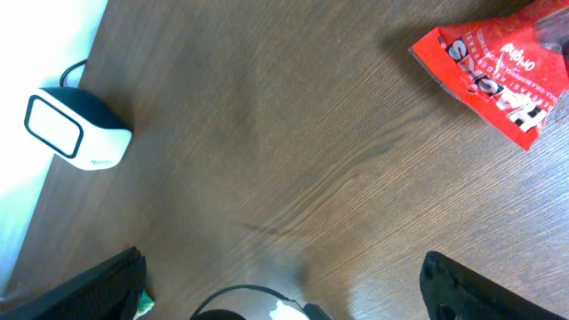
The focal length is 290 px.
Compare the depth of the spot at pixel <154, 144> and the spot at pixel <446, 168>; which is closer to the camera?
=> The spot at pixel <446, 168>.
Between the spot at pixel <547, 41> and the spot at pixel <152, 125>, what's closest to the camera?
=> The spot at pixel <547, 41>.
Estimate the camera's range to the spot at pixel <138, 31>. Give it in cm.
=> 40.6 cm.
